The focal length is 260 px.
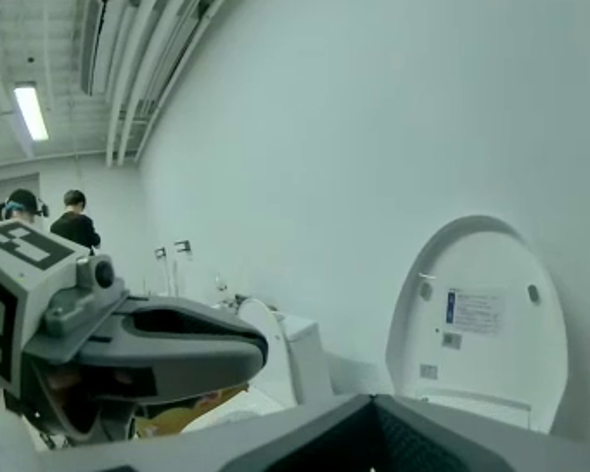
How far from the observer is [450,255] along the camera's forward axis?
22.43 inches

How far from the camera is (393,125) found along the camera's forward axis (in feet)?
2.40

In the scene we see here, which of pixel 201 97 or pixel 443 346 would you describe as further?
pixel 201 97

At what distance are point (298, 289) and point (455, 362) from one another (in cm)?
79.5

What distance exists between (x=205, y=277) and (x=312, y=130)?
5.248ft

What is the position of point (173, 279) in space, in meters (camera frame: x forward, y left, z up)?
(1.912, 0.887, -0.292)

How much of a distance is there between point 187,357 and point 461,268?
620 millimetres

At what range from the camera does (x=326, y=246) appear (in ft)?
3.38

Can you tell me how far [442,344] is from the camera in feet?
1.81

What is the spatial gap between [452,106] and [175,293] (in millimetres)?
1939

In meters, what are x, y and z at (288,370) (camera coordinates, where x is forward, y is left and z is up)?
(0.795, 0.040, -0.432)

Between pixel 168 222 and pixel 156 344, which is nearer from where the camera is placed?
pixel 156 344

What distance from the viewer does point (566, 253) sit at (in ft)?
1.25

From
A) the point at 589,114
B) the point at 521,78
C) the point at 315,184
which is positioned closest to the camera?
the point at 589,114

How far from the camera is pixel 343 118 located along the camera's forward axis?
0.89m

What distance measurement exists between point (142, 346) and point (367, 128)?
850 mm

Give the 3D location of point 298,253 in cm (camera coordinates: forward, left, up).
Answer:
(117.4, -1.4, -7.6)

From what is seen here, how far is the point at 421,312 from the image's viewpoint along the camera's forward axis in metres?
0.60

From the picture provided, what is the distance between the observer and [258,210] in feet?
4.56

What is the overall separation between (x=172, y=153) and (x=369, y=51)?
2255 millimetres

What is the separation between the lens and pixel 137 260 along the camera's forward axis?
398.3 cm

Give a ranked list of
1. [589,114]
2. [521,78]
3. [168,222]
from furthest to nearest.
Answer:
[168,222]
[521,78]
[589,114]

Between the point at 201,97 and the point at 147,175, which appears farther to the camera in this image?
the point at 147,175
